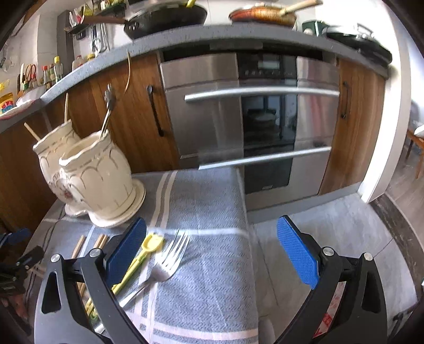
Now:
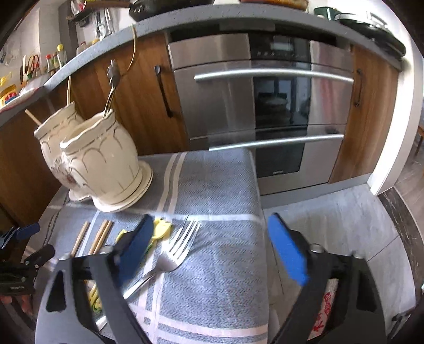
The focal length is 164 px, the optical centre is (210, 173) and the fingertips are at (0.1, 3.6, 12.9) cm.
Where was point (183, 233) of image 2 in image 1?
[174, 246]
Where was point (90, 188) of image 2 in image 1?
[87, 203]
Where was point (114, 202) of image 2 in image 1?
[110, 217]
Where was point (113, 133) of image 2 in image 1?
[109, 154]
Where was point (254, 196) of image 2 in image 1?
[240, 212]
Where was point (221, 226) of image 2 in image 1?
[209, 239]
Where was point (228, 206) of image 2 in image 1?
[216, 221]
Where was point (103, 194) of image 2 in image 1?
[99, 210]
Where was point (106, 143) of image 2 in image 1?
[103, 163]
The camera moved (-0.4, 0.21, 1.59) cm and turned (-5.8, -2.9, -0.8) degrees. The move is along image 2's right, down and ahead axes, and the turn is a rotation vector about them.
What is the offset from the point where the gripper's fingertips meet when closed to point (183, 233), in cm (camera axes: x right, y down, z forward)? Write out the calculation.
Same point in image 1: (174, 246)
Lens distortion: small
With the camera's turn undone = (174, 246) rotated by (5.8, 2.9, 0.8) degrees = (183, 226)
Parallax in y = 226 − 233 = -7 px, too small to triangulate
Depth by eye ≈ 15.9 cm
Right of the camera ≈ -2.8 cm
Down from the camera ≈ 6.2 cm
Offset = (right, down, depth) − fingertips = (-2.8, 6.2, 15.9) − (0.1, 3.6, 12.9) = (-2.9, 2.6, 3.0) cm
Is that point where the fingertips would close? no
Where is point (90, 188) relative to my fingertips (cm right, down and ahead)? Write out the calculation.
Same point in image 1: (87, 203)
Lens distortion: too large to triangulate
Depth by eye ≈ 14.7 cm
Right of the camera ≈ -13.5 cm
Down from the camera ≈ 1.7 cm
Offset = (right, down, depth) − fingertips = (-13.5, 1.7, 14.7) − (0.1, 3.6, 12.9) = (-13.6, -1.9, 1.8) cm
Is that point where the fingertips would close? no
